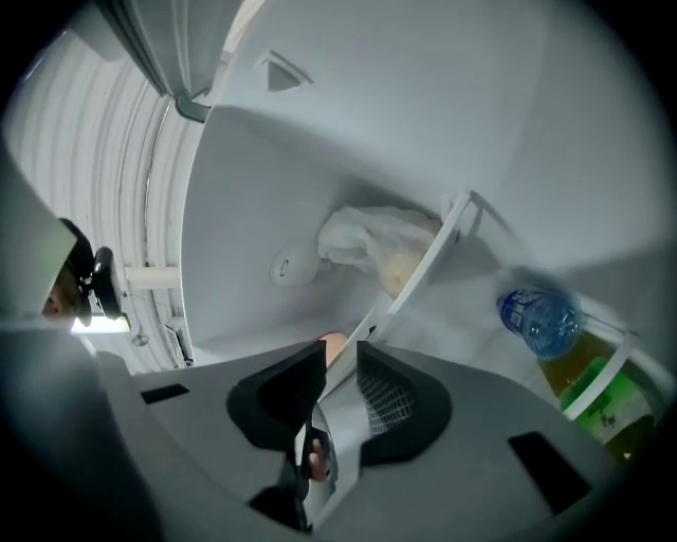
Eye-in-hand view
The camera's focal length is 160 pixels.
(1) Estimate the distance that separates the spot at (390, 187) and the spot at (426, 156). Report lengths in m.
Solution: About 0.124 m apart.
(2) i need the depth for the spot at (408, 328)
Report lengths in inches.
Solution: It's roughly 15.2 in from the lens.
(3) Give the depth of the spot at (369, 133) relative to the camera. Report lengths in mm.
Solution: It's 96 mm away.
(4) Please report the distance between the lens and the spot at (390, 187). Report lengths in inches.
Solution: I'd say 8.1 in.
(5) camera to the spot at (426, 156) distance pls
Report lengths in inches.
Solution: It's about 3.4 in away.
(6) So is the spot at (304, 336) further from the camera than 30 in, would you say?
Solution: Nope.
